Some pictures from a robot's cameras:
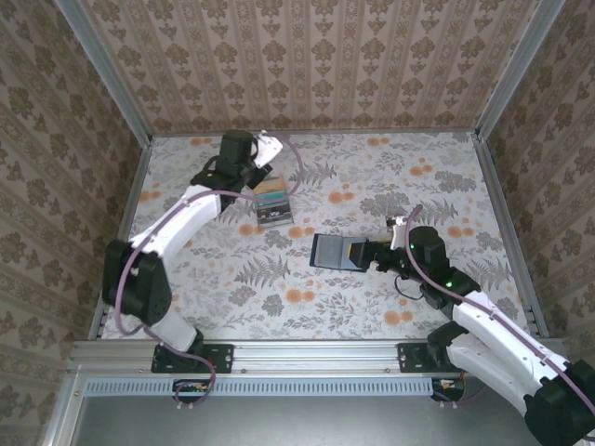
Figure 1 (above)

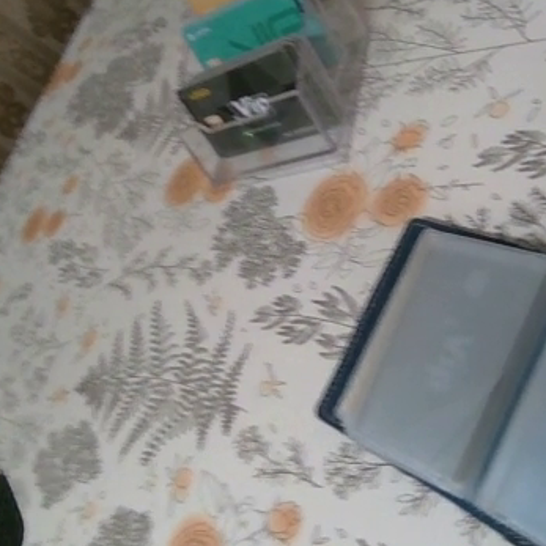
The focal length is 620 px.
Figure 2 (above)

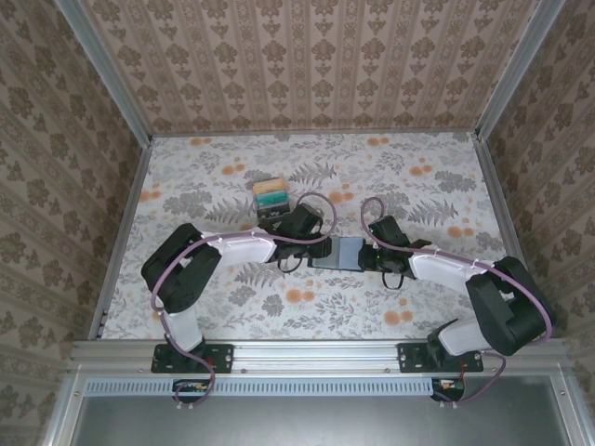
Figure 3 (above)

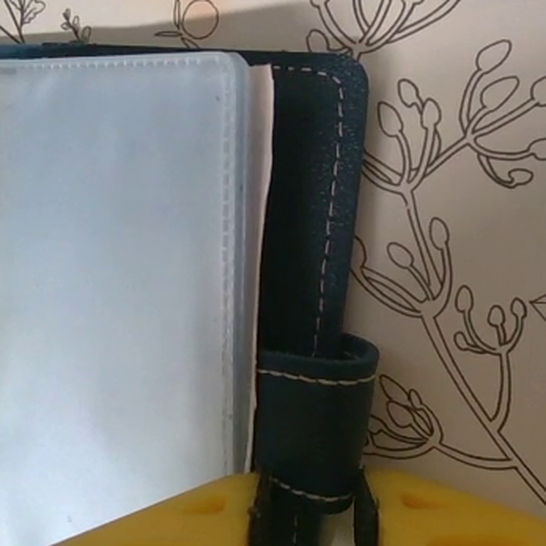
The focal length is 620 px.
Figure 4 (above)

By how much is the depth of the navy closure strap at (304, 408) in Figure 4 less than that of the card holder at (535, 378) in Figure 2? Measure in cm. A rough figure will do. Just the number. 14
